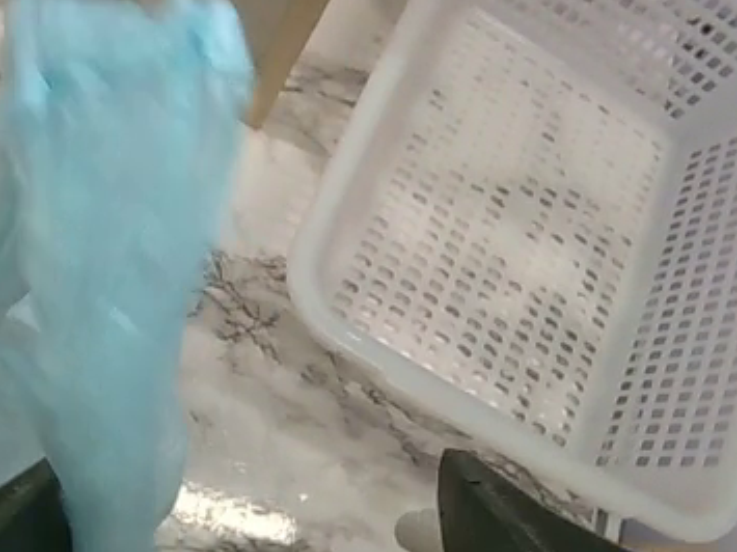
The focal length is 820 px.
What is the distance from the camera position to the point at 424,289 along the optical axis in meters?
0.50

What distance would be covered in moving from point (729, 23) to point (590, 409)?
26.4 cm

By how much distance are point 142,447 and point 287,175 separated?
1.283 feet

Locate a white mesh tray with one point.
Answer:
[578,233]

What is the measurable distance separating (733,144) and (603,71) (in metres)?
0.10

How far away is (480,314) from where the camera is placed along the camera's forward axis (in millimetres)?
515

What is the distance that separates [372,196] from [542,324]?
0.14m

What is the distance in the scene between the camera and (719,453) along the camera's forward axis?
438 millimetres

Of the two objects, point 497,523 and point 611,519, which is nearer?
point 497,523

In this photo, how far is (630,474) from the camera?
18.56 inches

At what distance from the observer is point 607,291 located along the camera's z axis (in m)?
0.56

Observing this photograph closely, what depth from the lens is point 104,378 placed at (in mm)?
108

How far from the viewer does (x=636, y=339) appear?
1.764 feet

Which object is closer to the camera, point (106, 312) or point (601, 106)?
point (106, 312)

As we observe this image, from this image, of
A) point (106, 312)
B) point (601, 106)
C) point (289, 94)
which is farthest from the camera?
point (601, 106)

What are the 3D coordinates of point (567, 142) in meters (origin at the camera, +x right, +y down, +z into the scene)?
(0.135, -0.090, 0.586)

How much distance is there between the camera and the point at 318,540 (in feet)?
1.42

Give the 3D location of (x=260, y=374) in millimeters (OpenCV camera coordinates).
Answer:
(-61, 55, 450)
